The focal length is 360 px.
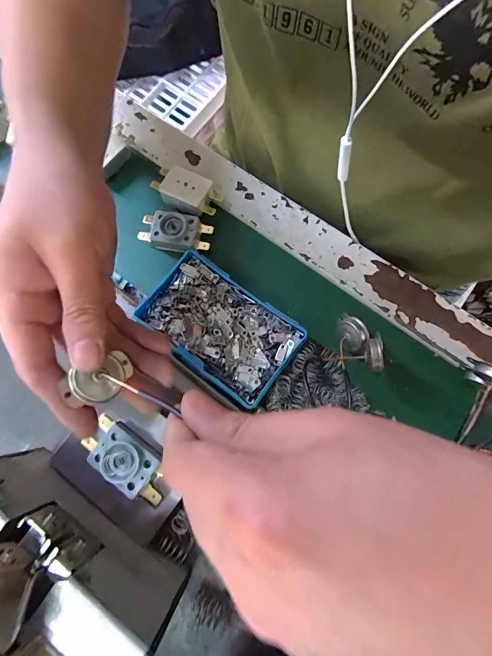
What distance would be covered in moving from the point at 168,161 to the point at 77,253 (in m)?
0.199

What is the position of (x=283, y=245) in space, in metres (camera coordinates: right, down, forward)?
(0.032, -0.069, 0.305)

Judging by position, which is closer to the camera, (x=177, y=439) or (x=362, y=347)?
(x=177, y=439)

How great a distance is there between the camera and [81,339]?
17.6 cm

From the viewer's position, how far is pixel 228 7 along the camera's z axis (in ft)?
0.768

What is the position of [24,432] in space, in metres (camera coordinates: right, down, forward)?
(-0.159, 0.075, 0.260)

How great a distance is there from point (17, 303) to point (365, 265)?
0.794ft

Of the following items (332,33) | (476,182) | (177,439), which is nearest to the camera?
(177,439)

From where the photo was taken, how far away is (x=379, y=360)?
24.1 cm

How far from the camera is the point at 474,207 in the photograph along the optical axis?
26.0 cm

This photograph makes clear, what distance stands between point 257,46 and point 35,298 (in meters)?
0.219

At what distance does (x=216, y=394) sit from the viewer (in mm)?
262

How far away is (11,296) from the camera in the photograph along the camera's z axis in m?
0.169

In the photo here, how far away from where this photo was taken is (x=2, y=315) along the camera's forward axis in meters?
0.169

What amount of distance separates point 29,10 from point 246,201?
17.9 cm

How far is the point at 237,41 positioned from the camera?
24.9 cm

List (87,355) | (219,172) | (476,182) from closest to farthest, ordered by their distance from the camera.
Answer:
(87,355) < (476,182) < (219,172)

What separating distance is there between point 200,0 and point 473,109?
51.8cm

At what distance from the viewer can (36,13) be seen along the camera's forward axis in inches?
8.19

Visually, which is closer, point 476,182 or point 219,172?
point 476,182

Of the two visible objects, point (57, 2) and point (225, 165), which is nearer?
point (57, 2)

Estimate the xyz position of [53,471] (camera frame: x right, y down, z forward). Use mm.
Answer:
(-121, 90, 227)

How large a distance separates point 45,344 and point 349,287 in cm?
21.8
